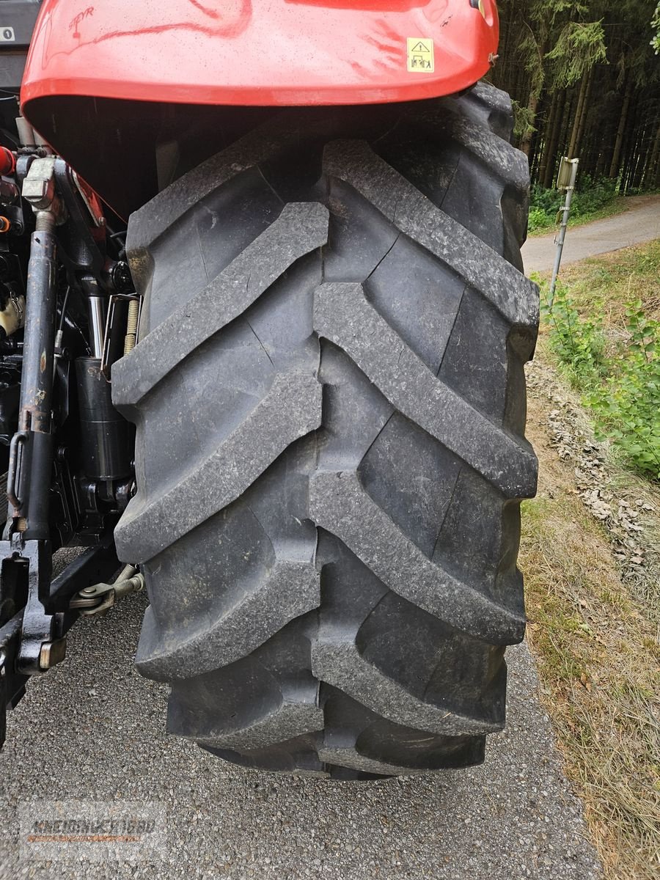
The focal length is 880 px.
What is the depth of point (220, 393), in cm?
136.3
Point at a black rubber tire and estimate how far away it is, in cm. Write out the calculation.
Location: (334, 439)
Opposite edges: (313, 771), (356, 111)
Size in pixels = √((356 − 313)² + (771 − 111)²) = 661 px
True size ≈ 103.7 cm
Distance = focal length × true size ÷ size in pixels = 880 × 103.7 ÷ 661 = 138.1 cm
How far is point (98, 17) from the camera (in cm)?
131.0
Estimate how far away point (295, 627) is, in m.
1.373
